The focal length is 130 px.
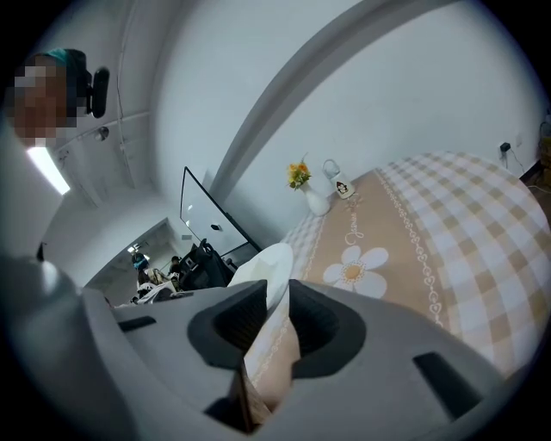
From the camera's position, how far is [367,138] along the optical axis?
531 millimetres

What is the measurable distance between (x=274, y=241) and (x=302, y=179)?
89.2 centimetres

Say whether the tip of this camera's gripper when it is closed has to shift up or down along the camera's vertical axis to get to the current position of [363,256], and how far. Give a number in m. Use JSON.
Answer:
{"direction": "down", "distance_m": 0.047}

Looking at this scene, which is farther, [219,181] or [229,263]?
[229,263]

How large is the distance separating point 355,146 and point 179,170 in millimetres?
1622

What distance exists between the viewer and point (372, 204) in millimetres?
404

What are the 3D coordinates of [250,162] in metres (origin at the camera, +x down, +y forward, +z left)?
(-0.410, 0.944, 0.215)

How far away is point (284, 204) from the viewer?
1030 millimetres

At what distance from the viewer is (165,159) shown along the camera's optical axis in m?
1.221

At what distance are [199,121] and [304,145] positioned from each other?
0.799 metres

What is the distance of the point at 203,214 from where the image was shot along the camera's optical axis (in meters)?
1.146

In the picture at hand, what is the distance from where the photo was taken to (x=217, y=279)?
90.0 cm

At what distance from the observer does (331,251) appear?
390 mm

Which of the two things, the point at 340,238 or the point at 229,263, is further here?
the point at 229,263

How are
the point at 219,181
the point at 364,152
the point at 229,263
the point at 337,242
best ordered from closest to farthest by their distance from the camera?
the point at 337,242
the point at 364,152
the point at 219,181
the point at 229,263

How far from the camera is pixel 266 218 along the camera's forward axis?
1203 millimetres

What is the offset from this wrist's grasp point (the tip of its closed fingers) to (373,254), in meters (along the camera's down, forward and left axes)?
(0.039, 0.155, -0.232)

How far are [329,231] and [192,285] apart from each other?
4.255 feet

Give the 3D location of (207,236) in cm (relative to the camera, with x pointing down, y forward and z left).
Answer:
(23.9, 138.8, 81.1)

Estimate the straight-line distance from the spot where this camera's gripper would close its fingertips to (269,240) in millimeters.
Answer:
1285

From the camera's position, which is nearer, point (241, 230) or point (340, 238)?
point (340, 238)

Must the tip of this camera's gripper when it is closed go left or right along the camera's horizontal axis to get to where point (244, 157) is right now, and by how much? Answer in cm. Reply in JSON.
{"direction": "left", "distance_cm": 24.8}

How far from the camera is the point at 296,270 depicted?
441mm

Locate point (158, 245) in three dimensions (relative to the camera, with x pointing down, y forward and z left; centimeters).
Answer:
(93.0, 322.8, 378.7)

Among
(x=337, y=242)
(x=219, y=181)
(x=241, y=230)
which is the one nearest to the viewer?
(x=337, y=242)

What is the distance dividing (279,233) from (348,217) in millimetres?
836

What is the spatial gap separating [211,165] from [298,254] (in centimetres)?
94.6
